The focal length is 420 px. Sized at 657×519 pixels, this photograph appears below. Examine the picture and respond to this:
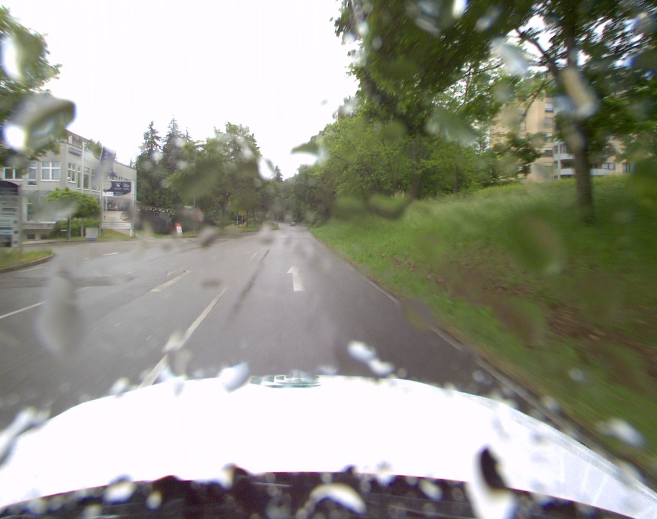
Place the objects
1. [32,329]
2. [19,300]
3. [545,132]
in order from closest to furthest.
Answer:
[32,329], [19,300], [545,132]

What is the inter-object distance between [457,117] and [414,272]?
324 inches

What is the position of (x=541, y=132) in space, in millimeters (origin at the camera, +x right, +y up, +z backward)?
(7870, 4787, -16576)

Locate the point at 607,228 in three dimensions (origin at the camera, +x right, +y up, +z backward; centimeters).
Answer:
(644, 79, -1078)

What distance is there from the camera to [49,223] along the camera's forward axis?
39.0 m

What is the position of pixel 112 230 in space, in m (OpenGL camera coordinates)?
(-21.02, 2.77, -38.57)

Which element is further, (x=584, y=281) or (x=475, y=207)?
(x=475, y=207)

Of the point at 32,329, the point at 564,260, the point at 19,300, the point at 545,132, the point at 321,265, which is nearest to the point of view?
the point at 32,329

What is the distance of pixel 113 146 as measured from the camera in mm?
38222

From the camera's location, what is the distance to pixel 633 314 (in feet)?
21.1

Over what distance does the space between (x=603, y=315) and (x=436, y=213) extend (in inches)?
458

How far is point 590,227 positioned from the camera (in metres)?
11.7

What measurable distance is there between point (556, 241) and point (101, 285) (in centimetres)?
1076

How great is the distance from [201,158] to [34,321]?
3576cm

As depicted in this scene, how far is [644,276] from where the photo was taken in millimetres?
7177

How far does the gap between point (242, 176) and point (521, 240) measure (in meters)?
40.1

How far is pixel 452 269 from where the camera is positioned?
12.0 meters

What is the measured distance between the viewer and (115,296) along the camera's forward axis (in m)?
8.12

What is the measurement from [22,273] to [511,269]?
43.1 ft

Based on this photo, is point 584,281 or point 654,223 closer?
point 584,281

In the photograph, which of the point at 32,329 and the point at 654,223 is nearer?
the point at 32,329

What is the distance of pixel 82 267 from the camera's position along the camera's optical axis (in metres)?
12.9

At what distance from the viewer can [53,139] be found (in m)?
13.2
